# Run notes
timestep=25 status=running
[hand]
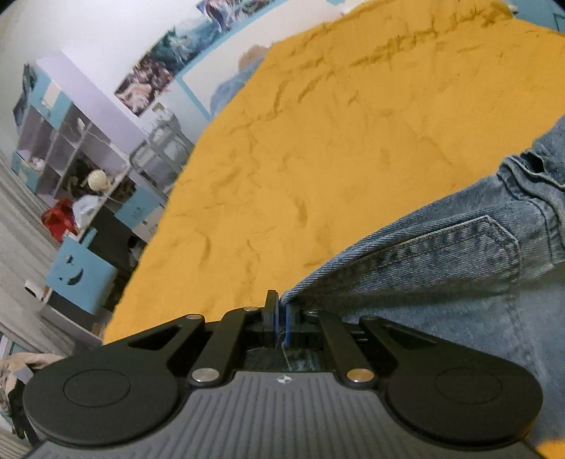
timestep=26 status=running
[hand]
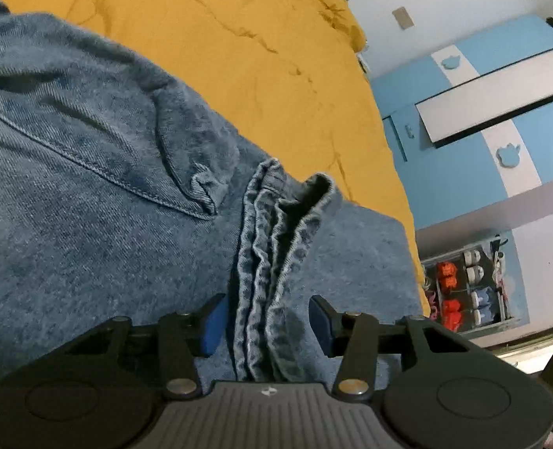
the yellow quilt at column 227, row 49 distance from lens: 244 millimeters
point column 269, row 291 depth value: 143 millimeters
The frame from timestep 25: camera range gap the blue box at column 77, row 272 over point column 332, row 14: 389 millimeters
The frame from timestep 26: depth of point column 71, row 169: 91 millimeters
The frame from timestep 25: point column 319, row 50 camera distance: 829 millimeters
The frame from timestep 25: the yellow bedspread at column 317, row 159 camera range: 474 millimeters
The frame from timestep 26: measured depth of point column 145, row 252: 111 millimeters
